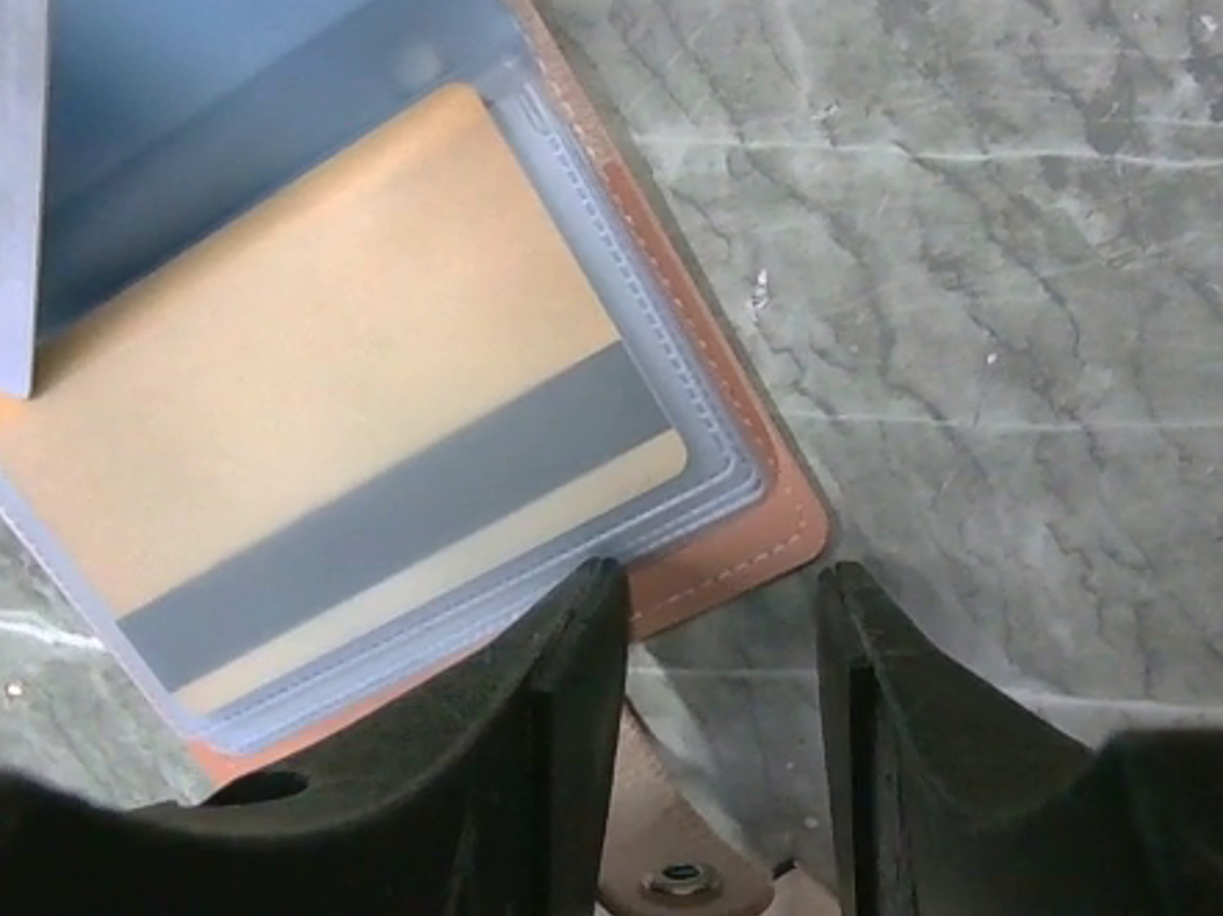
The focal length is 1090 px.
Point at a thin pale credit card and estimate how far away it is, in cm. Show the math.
Pixel: (374, 391)
Opposite edges: (208, 240), (433, 599)
Size in the image = √((433 - 208)² + (599 - 240)²) = 424 px
Actual size ≈ 5.4 cm
Distance from the camera = focal length × actual size / size in the image = 1090 × 5.4 / 424 = 13.9 cm
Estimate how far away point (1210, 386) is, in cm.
13.8
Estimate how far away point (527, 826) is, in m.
0.099
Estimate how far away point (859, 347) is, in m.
0.141
